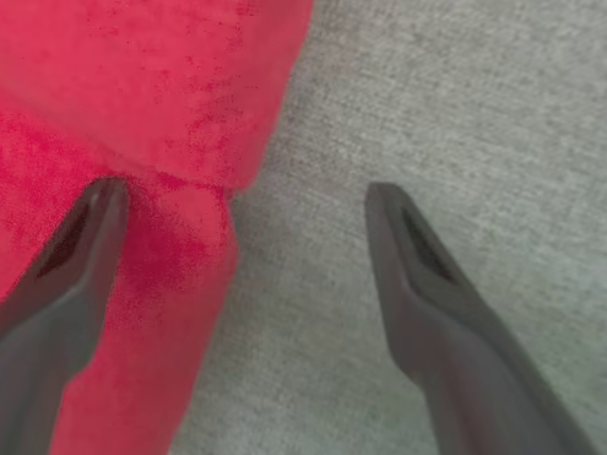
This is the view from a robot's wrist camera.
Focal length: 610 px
(1) What is the Euclidean distance between the spot at pixel <377, 180> and the spot at pixel <266, 421> in millimeters?
Solution: 58 mm
(2) How far does the spot at pixel <92, 215> lie from the point of view of this shot in millimeters?
Solution: 89 mm
(3) From this vantage point, how far off is the spot at pixel <377, 180> in millimeters?
Solution: 115 mm
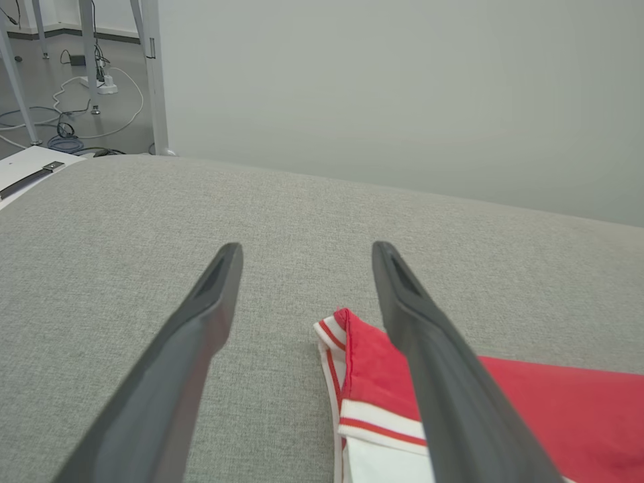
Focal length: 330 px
(4) What is the Euclidean distance between the spot at pixel <403, 131> and the spot at pixel <123, 257> in millimeters?
Solution: 563 mm
(5) How far does the spot at pixel <381, 150> lie from the point of view of this shot in millimeters?
Solution: 683 mm
(6) From this vantage point, how far off is the spot at pixel <403, 131> in millimeters?
Solution: 656 mm
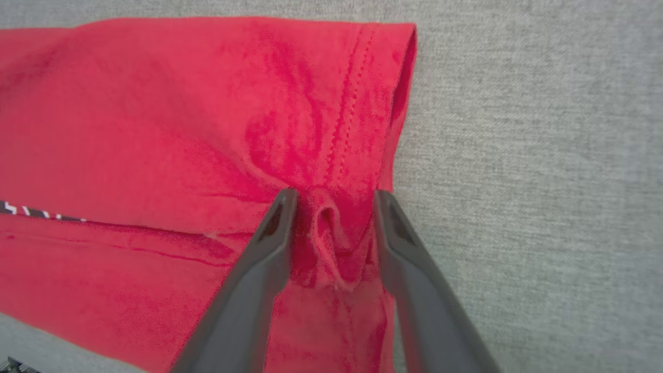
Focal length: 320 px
(7) What is the Euclidean distance between the spot at pixel <474, 238> and the spot at pixel <521, 290> in millimeters?
Solution: 22 mm
(8) How far does the spot at pixel <521, 290> lie from the point of view of this shot in millimeters?
Solution: 109 mm
(9) From this vantage point, how far off is the spot at pixel <379, 68> in millimeters?
Solution: 109 mm
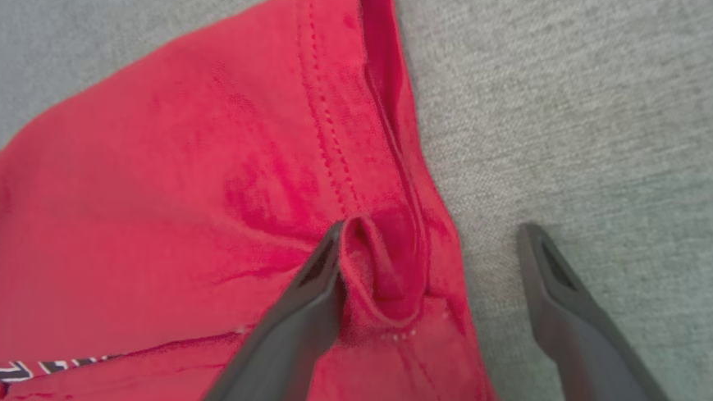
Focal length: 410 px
(10) What is the Euclidean distance between the spot at pixel <518, 109> and the spot at pixel <445, 385> in millimeters?
Solution: 71 mm
(11) How far does the spot at pixel <445, 385> lie from the point of view of this shot in millimeters?
Solution: 102 mm
(12) From this vantage point, how far off is the spot at pixel <244, 157> in millimeters?
Solution: 118 mm
